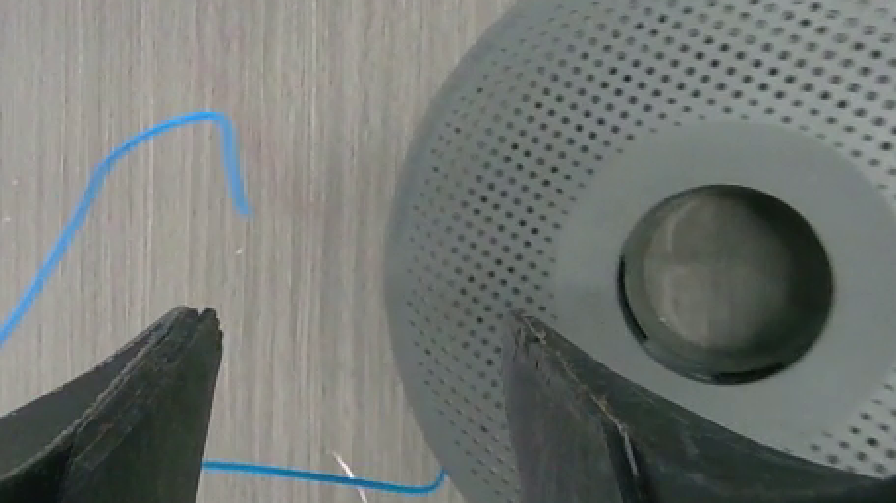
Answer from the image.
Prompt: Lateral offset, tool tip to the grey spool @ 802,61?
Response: About 11.5 cm right.

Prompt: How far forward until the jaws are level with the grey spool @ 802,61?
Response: 7.9 cm from the fingertips.

